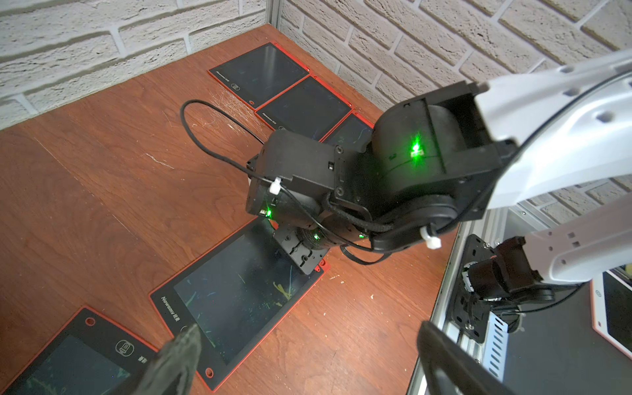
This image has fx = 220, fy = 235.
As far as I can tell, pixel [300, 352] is 12.2 inches from the camera.
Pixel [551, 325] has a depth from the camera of 16.9 inches.
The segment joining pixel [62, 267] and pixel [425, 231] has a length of 16.6 inches.
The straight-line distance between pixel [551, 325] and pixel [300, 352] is 19.6 inches.
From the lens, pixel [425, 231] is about 5.6 inches away.
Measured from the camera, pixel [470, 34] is 16.8 inches away.
